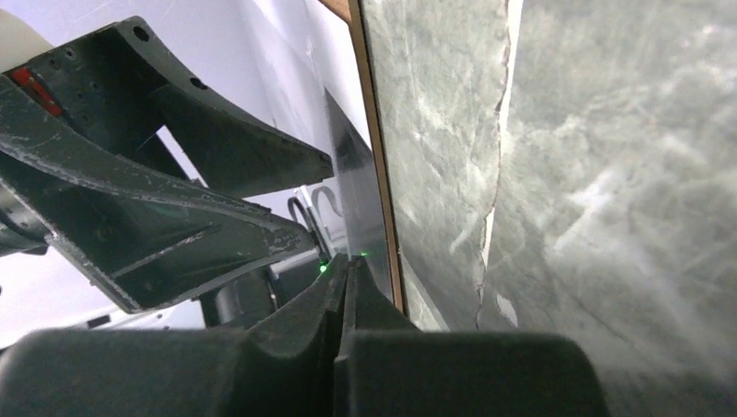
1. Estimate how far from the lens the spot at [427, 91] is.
81 millimetres
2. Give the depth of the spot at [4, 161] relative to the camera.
135 millimetres
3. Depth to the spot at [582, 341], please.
60 millimetres
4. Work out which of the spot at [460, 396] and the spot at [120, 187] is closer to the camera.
The spot at [460, 396]
